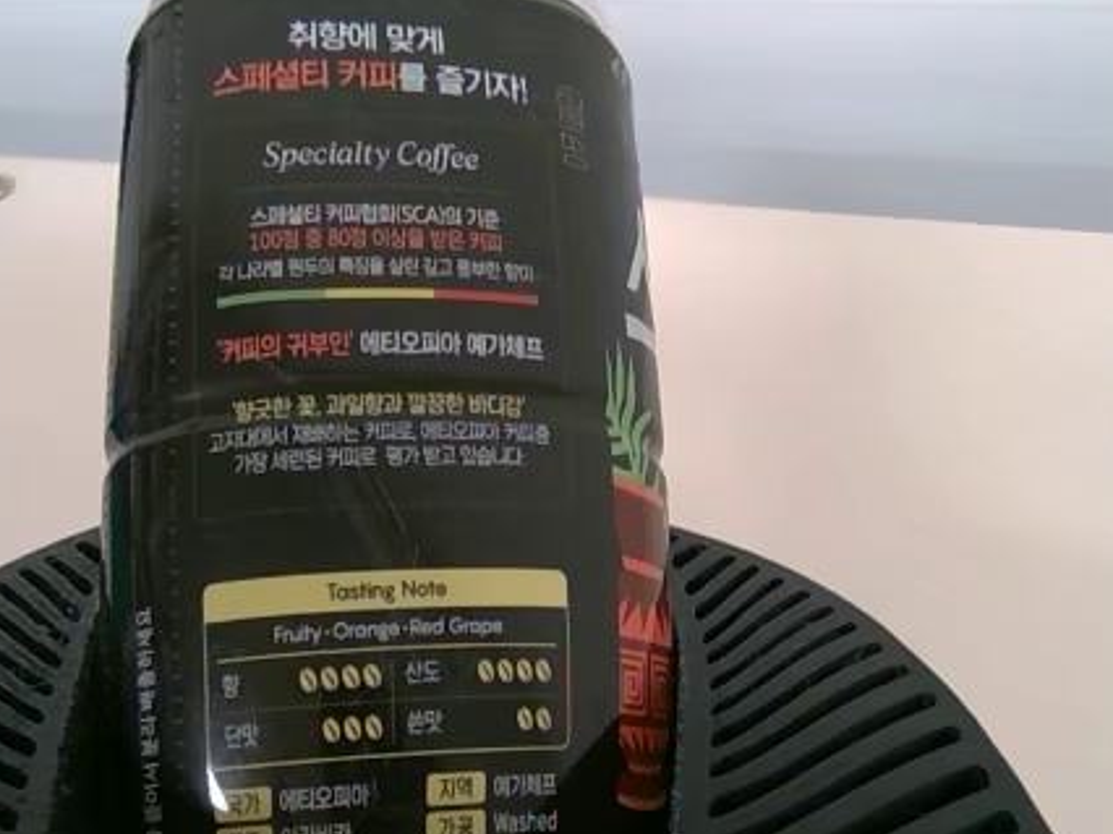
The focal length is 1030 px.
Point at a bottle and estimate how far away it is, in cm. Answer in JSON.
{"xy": [390, 631], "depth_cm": 8.6}
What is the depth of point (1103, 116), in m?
0.305
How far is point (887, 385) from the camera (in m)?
0.268
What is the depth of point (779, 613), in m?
0.101
